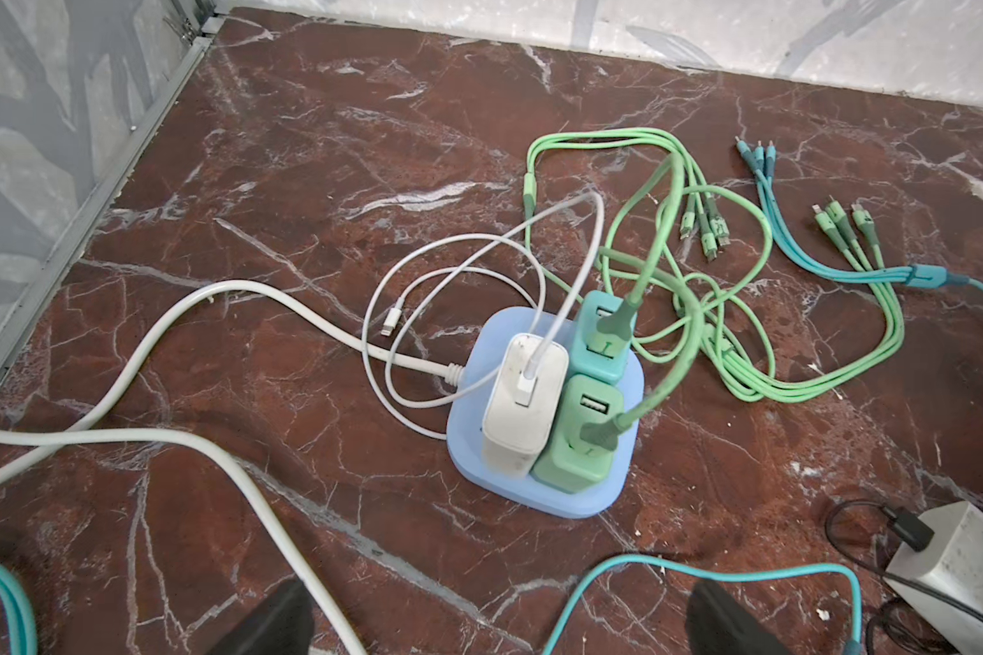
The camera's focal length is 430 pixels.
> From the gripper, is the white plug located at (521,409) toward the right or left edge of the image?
right
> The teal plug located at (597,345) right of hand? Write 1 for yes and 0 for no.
1
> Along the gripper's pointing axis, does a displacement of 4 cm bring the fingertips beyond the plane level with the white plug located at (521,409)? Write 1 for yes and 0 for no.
0
